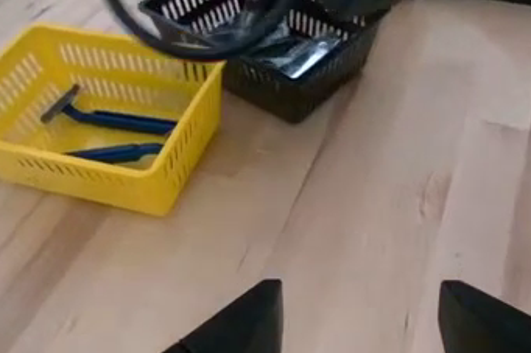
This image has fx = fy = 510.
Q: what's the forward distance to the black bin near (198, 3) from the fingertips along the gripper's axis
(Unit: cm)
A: About 33.9 centimetres.
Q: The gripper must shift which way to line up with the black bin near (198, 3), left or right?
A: Confirmed: left.
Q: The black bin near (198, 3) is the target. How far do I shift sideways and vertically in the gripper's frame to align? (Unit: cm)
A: You'd move 10.7 centimetres left and 8.1 centimetres up.
